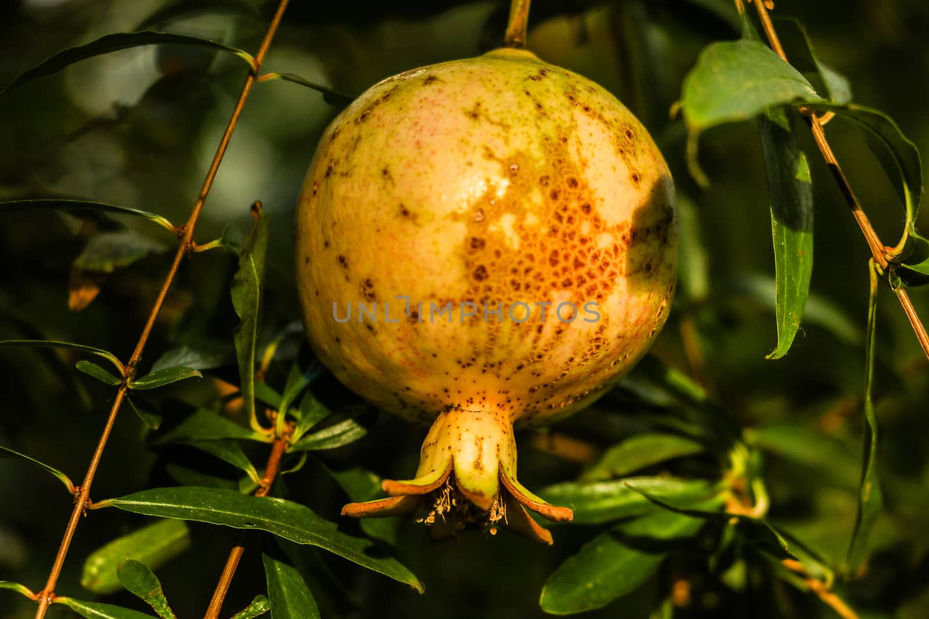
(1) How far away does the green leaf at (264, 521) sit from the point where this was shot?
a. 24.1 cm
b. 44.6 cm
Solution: a
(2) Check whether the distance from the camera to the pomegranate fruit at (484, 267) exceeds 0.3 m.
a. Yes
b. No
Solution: b
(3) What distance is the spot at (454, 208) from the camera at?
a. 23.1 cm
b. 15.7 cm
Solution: a
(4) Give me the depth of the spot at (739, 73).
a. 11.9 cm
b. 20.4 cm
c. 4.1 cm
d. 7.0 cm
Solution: b
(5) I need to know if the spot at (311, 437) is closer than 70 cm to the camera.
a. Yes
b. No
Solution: a
